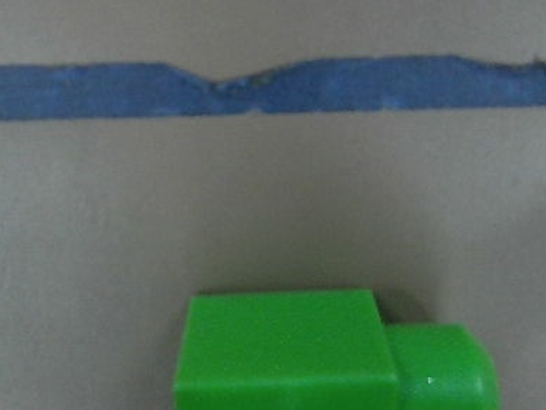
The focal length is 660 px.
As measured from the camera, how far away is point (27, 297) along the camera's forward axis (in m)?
0.14

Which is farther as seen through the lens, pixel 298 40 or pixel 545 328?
pixel 545 328

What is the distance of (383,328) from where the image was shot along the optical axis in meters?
0.12

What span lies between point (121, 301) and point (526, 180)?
86mm

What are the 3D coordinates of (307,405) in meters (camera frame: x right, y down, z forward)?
(0.006, 0.034, 0.112)

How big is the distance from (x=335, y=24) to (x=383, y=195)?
0.04m

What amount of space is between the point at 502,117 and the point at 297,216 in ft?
0.14

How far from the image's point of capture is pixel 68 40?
0.12m

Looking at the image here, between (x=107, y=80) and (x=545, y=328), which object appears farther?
(x=545, y=328)

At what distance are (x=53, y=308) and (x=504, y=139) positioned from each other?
0.10 m

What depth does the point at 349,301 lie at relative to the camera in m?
0.13

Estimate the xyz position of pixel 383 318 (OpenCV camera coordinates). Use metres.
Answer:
(0.024, 0.024, 0.141)

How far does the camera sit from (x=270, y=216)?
0.13 metres

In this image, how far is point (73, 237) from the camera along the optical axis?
133 millimetres

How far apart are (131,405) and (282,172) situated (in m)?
0.06

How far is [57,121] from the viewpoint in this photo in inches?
4.92

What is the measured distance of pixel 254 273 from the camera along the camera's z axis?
0.14m

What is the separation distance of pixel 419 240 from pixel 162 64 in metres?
0.06

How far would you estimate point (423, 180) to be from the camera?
0.13 meters

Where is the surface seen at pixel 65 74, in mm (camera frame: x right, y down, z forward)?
(-38, -24, 122)
